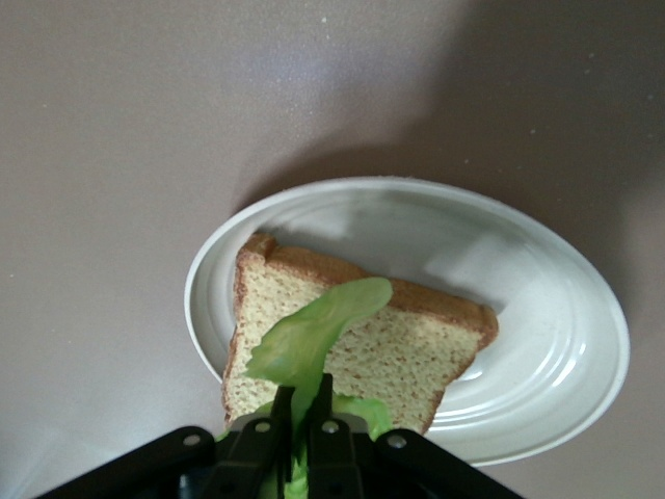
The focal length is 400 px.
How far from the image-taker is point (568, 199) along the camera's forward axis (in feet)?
0.48

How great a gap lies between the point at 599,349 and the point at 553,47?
120mm

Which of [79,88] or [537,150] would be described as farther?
[79,88]

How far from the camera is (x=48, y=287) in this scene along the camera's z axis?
0.26 m

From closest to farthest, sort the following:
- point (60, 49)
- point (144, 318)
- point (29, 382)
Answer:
point (60, 49), point (144, 318), point (29, 382)

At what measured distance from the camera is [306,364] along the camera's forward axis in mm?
135

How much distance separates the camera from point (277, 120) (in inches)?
6.04

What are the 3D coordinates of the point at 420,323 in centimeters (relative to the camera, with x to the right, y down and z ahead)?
(3.7, 3.1, 17.4)

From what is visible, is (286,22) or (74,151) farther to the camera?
(74,151)

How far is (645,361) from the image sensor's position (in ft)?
0.62

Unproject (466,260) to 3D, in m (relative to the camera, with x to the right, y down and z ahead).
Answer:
(0.054, 0.004, 0.165)

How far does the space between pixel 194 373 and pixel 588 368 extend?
9.53 inches

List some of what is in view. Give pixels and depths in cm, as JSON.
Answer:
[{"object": "ruffled green lettuce leaf", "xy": [313, 333], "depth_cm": 13.4}, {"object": "beige plate", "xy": [582, 313], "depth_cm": 16.2}]

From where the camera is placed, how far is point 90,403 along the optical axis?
0.36 m

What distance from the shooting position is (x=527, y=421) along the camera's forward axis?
0.689 ft

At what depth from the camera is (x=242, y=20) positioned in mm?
134

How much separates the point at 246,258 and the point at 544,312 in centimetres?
13.0

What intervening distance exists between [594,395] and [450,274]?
0.281ft
